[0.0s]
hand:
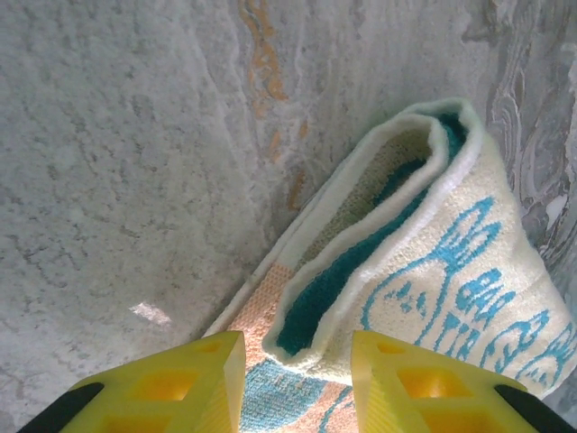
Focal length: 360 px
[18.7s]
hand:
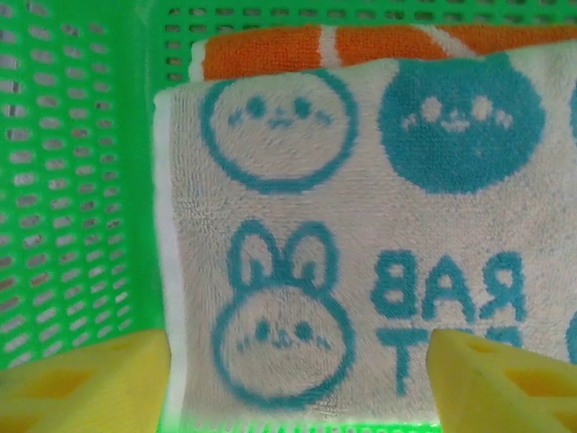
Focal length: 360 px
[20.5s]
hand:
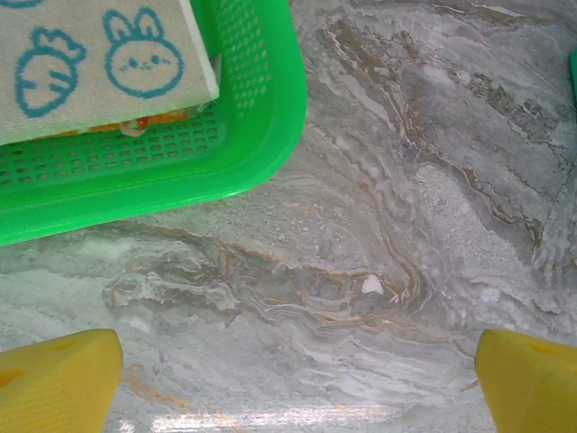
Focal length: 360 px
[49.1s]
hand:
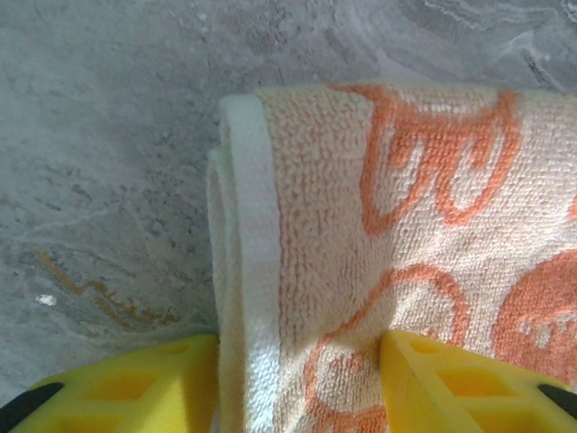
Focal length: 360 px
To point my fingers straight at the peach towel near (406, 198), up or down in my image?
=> Up.
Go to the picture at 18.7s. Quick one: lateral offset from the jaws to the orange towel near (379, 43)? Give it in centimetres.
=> Right: 2.9 cm.
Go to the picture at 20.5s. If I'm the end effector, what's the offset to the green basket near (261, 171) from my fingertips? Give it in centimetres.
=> Left: 2.1 cm, then up: 0.6 cm, then forward: 12.9 cm.
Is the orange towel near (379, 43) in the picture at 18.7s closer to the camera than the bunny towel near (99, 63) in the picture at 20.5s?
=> Yes.
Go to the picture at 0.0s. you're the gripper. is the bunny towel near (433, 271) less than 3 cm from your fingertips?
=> No.
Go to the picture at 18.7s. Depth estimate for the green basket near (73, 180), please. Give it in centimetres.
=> 12.9 cm.
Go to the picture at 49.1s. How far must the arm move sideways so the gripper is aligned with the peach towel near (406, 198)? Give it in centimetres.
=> Right: 2.4 cm.
